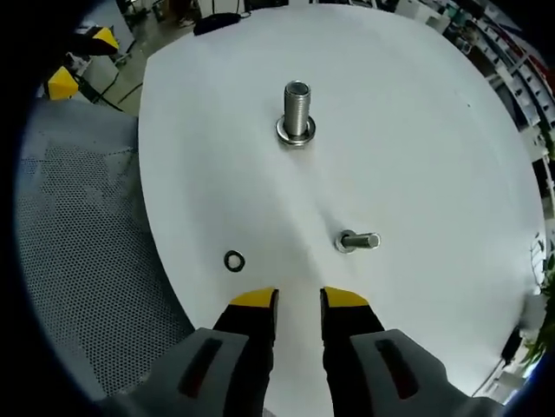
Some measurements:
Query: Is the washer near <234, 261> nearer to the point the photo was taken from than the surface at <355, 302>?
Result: No.
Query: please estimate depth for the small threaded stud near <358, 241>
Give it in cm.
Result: 11.3 centimetres.
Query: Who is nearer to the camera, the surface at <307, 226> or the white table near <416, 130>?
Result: The surface at <307, 226>.
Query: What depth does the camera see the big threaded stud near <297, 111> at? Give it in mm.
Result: 124 millimetres.
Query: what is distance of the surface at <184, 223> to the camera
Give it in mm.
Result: 157 millimetres.
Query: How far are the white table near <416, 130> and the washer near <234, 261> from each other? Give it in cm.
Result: 26.1 centimetres.
